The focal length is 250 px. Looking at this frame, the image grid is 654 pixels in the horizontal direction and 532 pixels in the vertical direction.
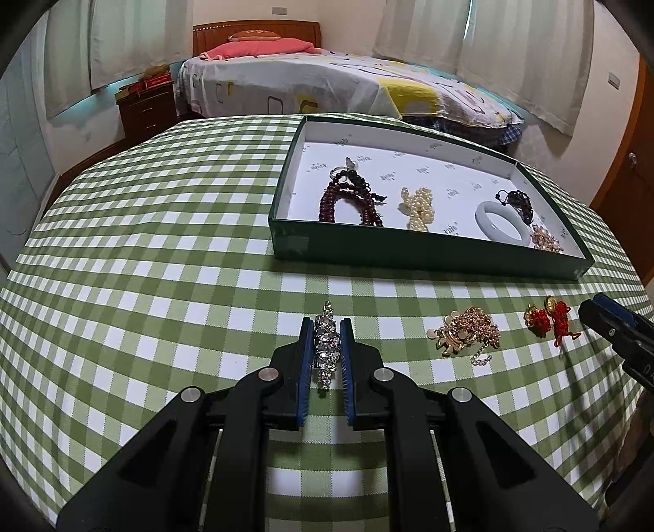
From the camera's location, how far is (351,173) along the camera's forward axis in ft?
0.65

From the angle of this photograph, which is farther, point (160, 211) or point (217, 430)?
point (160, 211)

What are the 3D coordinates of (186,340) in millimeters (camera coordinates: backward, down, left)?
(-123, 44, 80)

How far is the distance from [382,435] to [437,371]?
0.159 ft

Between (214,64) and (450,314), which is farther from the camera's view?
(214,64)

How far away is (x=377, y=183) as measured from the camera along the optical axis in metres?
0.24

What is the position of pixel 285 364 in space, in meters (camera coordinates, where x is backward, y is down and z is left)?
(-0.086, 0.036, 0.015)

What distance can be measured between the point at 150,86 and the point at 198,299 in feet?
6.76

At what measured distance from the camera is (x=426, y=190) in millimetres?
208

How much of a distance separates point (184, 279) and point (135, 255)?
0.06 m

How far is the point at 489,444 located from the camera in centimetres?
4.6

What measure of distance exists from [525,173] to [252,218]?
0.38 meters

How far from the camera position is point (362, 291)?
0.513 feet

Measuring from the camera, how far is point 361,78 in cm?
44.2

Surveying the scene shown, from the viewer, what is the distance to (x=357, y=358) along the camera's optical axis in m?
0.09

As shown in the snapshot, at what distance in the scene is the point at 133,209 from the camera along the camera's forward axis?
0.20 m

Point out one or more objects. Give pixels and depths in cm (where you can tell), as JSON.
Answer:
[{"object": "white bangle", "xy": [500, 218]}, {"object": "bed", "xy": [327, 85], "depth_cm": 51.2}, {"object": "green tray", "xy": [429, 252], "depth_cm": 15.5}, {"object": "wooden nightstand", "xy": [147, 109], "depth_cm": 123.2}]

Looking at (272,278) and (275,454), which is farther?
(272,278)
